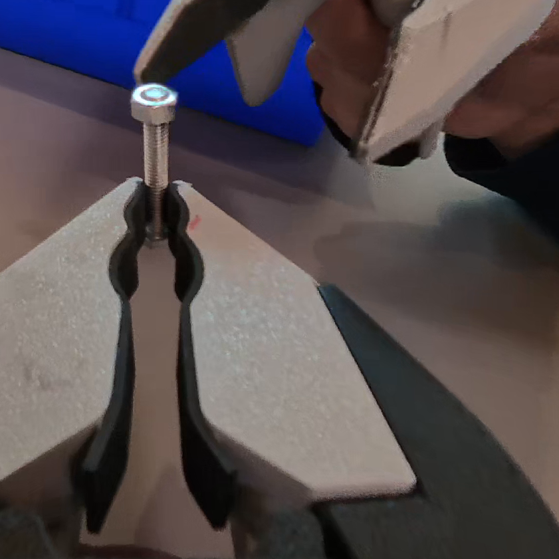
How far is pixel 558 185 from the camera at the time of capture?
30.4cm

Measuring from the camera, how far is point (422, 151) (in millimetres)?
171

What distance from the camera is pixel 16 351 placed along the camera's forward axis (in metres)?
0.076

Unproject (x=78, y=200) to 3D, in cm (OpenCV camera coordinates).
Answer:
(-10.8, -4.2, 26.4)

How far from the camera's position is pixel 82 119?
30.6cm

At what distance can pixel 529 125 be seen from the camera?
0.876 feet

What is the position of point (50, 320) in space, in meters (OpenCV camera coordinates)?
(-0.038, 0.007, 0.082)

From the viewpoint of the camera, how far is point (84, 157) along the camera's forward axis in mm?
286

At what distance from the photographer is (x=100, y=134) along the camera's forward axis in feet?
0.989

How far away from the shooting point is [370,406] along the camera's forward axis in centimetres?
8.0

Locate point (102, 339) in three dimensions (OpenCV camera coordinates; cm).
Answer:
(-2.9, 0.9, 8.1)

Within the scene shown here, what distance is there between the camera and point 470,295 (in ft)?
0.986
